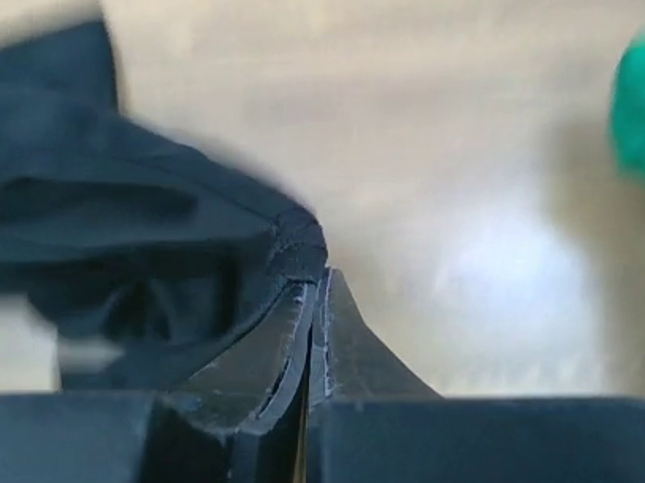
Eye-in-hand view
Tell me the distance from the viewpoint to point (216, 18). Close to 48.9 centimetres.
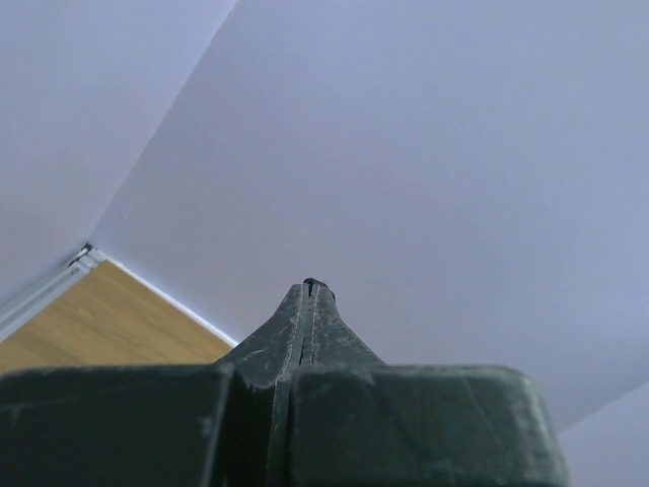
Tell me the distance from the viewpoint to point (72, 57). Close to 37.5 centimetres.
